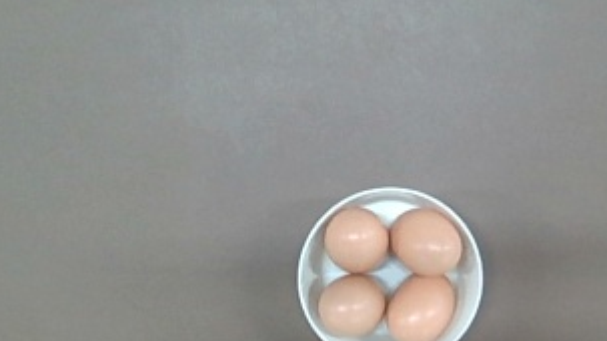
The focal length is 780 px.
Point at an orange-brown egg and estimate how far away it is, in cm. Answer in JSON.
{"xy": [353, 303], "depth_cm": 50.3}
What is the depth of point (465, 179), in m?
0.541
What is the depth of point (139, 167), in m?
0.540
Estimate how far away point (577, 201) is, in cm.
54.3
